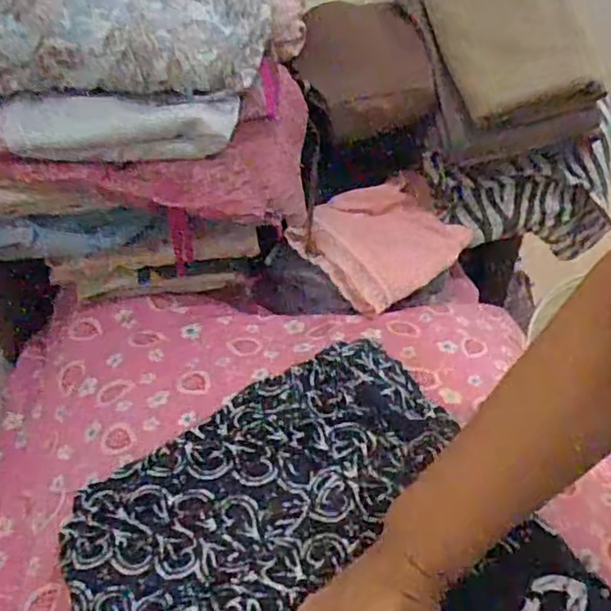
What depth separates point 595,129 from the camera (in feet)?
1.982

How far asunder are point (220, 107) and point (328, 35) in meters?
0.177

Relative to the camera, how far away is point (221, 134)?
1.726 ft

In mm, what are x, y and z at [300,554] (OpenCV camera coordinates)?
(-3, 153, 407)

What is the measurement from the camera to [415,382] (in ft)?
1.684

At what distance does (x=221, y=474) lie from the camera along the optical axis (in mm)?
455

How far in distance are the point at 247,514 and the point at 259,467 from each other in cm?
3.2

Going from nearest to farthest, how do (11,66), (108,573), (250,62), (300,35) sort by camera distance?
(108,573) → (11,66) → (250,62) → (300,35)

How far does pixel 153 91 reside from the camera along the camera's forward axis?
1.689 feet

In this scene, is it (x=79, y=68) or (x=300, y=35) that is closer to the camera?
(x=79, y=68)

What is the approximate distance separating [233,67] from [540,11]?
12.21 inches

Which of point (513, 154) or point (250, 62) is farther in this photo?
point (513, 154)

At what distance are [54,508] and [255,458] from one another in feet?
0.598

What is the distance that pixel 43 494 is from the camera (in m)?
0.536

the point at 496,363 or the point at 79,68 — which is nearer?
the point at 79,68

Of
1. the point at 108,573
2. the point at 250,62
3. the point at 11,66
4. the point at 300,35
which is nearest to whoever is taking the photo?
the point at 108,573

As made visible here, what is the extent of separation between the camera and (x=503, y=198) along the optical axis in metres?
0.660

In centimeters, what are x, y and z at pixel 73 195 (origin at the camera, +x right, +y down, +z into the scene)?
(-18.8, -8.9, 52.2)

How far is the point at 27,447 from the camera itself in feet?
1.889

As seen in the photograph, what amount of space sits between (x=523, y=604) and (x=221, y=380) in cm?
27.8

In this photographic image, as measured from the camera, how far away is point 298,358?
55.0cm

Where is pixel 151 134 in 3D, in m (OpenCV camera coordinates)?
(-0.125, -0.139, 0.518)

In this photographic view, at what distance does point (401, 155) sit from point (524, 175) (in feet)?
0.420
